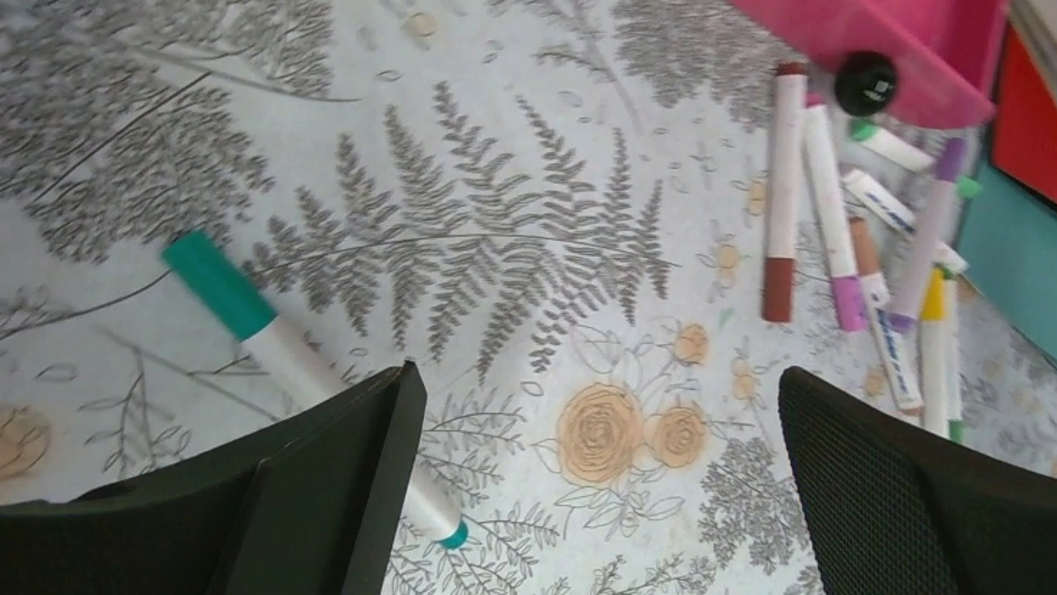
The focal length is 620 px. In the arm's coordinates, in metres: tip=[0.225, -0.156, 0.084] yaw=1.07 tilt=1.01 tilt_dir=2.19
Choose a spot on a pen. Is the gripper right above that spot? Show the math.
Pen: at (819, 145)
Where the gripper would land: (474, 348)
Error right in the picture: about 0.173 m
Error up in the picture: about 0.091 m
Picture right, in the arm's axes = (cos(yaw), sin(yaw)) = (cos(1.07), sin(1.07)) = (0.480, 0.877)
Picture up, in the arm's axes = (-sin(yaw), cos(yaw)) = (-0.877, 0.480)
Move = error right * picture right + error up * picture up = 0.173 * (0.480, 0.877) + 0.091 * (-0.877, 0.480) = (0.003, 0.195) m
New position = tip + move = (0.225, -0.156) + (0.003, 0.195) = (0.228, 0.039) m
Distance to move = sqrt(0.003^2 + 0.195^2) = 0.195 m
Lined up (within 0.02 m)? 0.195 >= 0.02, so no
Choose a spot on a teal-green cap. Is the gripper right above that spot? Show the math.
Teal-green cap: at (195, 260)
Where the gripper would land: (474, 348)
Error right in the picture: about -0.081 m
Error up in the picture: about 0.027 m
Picture right, in the arm's axes = (cos(yaw), sin(yaw)) = (cos(1.07), sin(1.07)) = (0.480, 0.877)
Picture up, in the arm's axes = (-sin(yaw), cos(yaw)) = (-0.877, 0.480)
Move = error right * picture right + error up * picture up = -0.081 * (0.480, 0.877) + 0.027 * (-0.877, 0.480) = (-0.063, -0.058) m
New position = tip + move = (0.225, -0.156) + (-0.063, -0.058) = (0.162, -0.214) m
Distance to move = sqrt((-0.063)^2 + (-0.058)^2) = 0.086 m
Lined up (within 0.02 m)? 0.086 >= 0.02, so no
